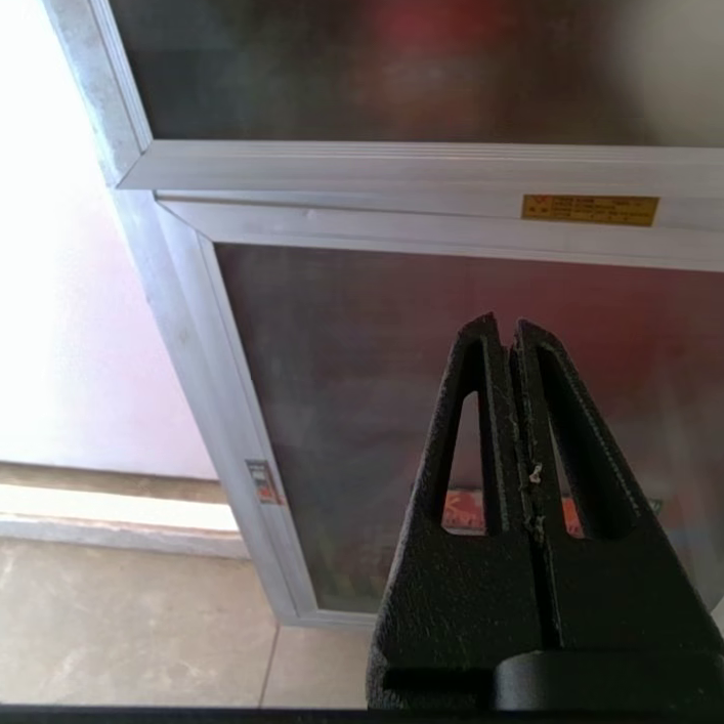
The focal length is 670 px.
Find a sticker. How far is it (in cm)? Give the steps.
Pixel: (608, 210)
Opposite edges: (522, 208), (656, 211)
Apparent size = √((656 - 522)² + (211 - 208)²) = 134 px
Real size ≈ 8.9 cm
Depth = focal length · real size / apparent size = 670 · 8.9 / 134 = 44.5 cm
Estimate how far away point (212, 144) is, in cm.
44.7
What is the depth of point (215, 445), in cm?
70.3
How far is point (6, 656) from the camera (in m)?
1.135
